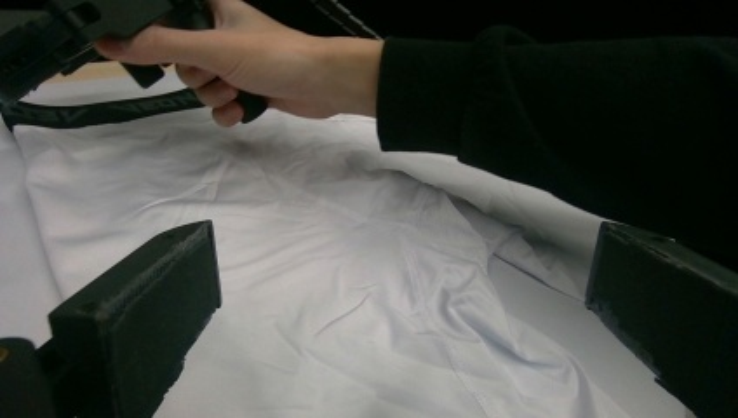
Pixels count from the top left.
From the viewpoint of this photo, the point at <96, 255> is 0.195 m away.
The distance between the lens and the point at <378, 276> is 0.227 m.
The point at <676, 105> and the point at <96, 255> sit about 0.317 m from each other.
The point at <676, 105> is at a depth of 0.201 m.
The segment joining the point at <707, 115> and the point at <434, 96> has a length of 0.144 m.
From the camera's viewpoint, the closer of the point at <136, 93> and the point at <627, 84> is the point at <627, 84>.
The point at <707, 115> sits 0.197 m from the camera.
The point at <434, 96> is at a depth of 0.239 m.
